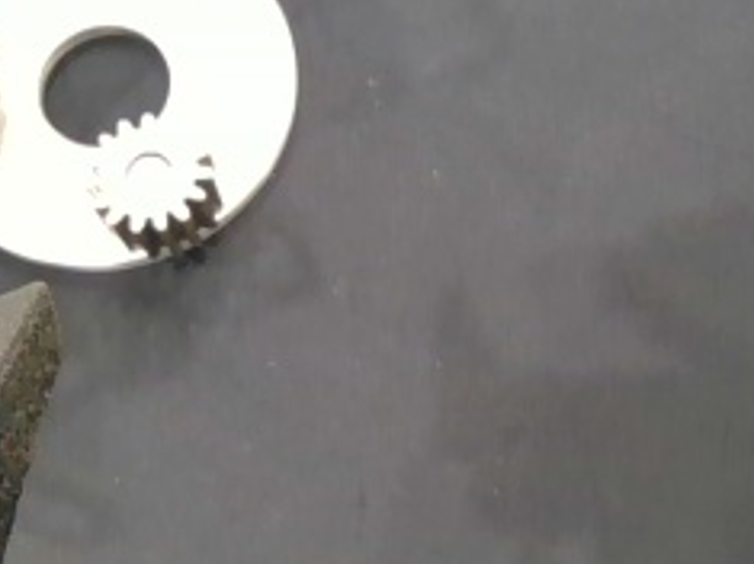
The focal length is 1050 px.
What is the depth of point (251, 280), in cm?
36.6
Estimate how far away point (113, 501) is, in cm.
34.7
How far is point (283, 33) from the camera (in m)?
0.386
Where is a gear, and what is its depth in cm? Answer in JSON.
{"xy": [152, 181], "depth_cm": 35.3}
